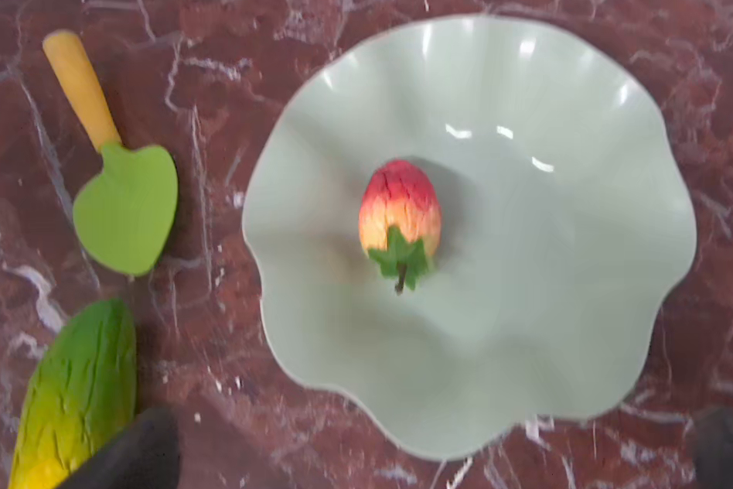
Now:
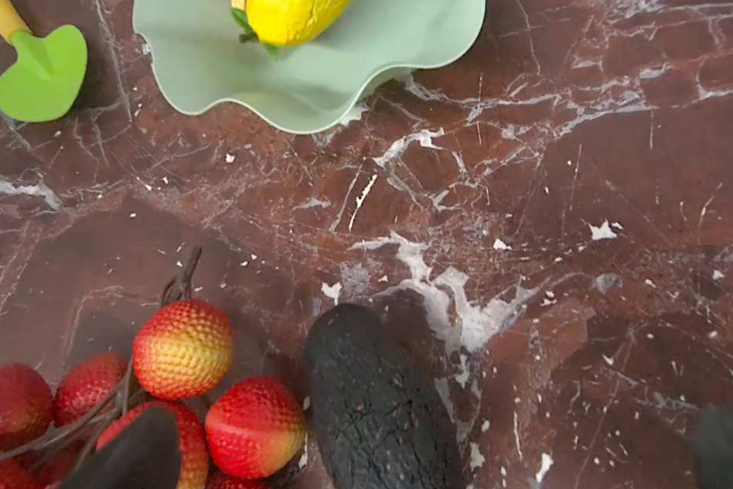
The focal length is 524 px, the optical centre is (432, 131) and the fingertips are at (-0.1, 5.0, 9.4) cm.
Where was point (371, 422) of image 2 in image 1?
out of view
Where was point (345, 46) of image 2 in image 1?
[459, 273]
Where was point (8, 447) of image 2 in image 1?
out of view
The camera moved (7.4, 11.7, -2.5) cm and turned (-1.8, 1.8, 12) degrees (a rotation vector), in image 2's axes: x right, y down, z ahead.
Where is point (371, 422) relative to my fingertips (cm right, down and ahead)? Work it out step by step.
In image 1: out of view, so can't triangulate
Depth: about 19.3 cm
Right of the camera: about -2.2 cm
Down from the camera: about 10.0 cm
From the fingertips = (right, down, depth) - fingertips = (-2.2, 10.0, 19.3) - (-0.1, 5.0, 9.4) = (-2.1, 5.0, 9.9) cm
If I closed now, would that point be between the fingertips? no
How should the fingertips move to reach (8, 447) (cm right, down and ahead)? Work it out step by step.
In image 1: out of view, so can't triangulate
Depth: about 21.4 cm
Right of the camera: about -17.3 cm
Down from the camera: about 12.1 cm
From the fingertips = (right, down, depth) - fingertips = (-17.3, 12.1, 21.4) - (-0.1, 5.0, 9.4) = (-17.2, 7.1, 12.0) cm
If I closed now, would that point be between the fingertips? no
